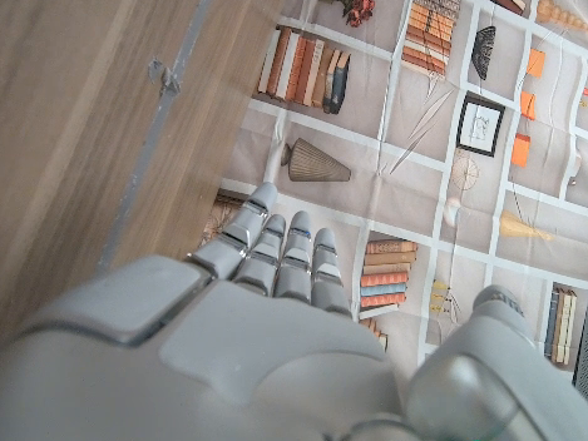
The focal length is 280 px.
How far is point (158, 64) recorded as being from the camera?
232mm

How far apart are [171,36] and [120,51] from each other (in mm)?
61

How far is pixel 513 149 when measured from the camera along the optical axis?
566 mm

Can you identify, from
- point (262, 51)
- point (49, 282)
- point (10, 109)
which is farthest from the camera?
point (262, 51)

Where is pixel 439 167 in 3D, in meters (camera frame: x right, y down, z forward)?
(0.308, -0.104, 0.554)

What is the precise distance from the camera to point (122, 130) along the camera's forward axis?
0.215m

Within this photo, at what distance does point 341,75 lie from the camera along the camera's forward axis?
1.815 feet

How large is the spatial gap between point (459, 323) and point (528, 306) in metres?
0.177

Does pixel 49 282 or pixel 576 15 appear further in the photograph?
pixel 576 15

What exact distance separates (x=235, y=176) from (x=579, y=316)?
0.821 meters

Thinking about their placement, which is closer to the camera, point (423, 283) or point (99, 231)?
point (99, 231)

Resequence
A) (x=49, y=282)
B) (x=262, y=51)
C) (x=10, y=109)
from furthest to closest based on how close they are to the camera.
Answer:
(x=262, y=51) > (x=49, y=282) > (x=10, y=109)

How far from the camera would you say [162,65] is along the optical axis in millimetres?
237

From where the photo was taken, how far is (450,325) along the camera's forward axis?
53.7 cm

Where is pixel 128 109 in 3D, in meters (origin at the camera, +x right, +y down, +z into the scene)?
(-0.113, -0.071, 0.215)

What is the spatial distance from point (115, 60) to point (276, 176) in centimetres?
35.2

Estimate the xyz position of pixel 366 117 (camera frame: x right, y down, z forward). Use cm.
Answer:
(14.9, -19.1, 55.1)

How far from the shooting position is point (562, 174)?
571 millimetres

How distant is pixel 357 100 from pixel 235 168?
27.0cm

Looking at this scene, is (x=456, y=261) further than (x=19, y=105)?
Yes

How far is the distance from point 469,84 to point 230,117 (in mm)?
505

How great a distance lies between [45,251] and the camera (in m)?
0.183

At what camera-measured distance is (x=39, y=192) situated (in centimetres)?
16.7
